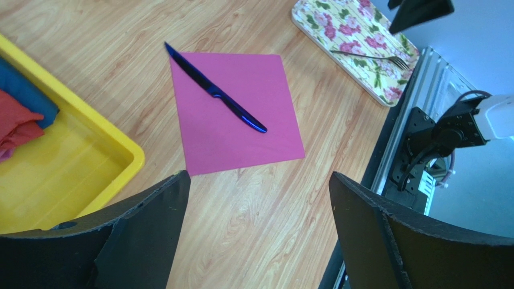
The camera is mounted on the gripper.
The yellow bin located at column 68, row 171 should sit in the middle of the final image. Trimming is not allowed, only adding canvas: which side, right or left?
left

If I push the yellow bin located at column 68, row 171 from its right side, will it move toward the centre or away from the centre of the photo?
away from the centre

